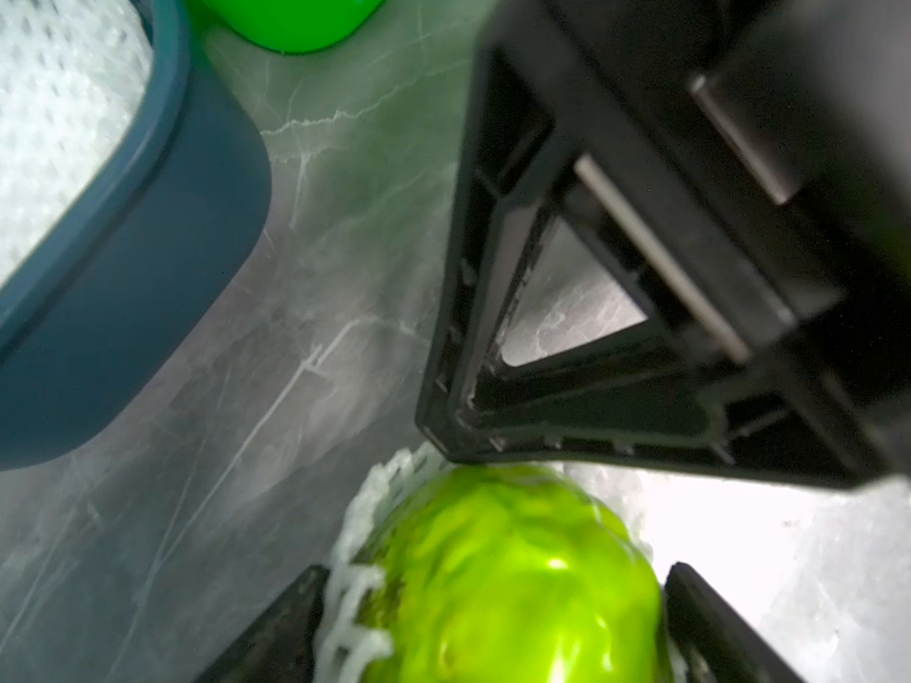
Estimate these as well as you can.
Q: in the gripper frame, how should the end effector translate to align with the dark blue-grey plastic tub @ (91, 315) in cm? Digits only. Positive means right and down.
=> [-11.0, -4.5]
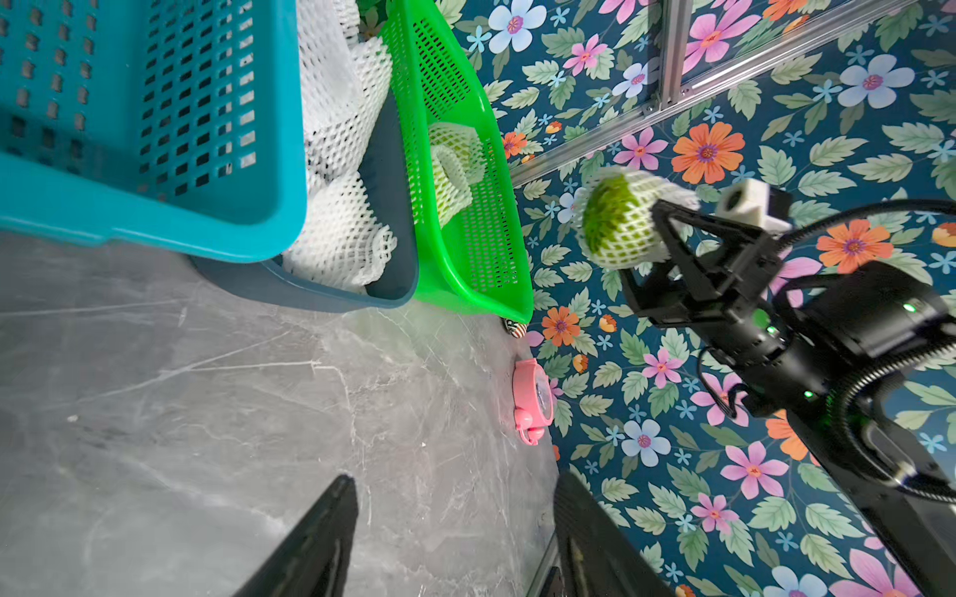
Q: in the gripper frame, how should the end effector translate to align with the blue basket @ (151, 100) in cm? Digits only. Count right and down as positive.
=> [-16.7, -9.7]
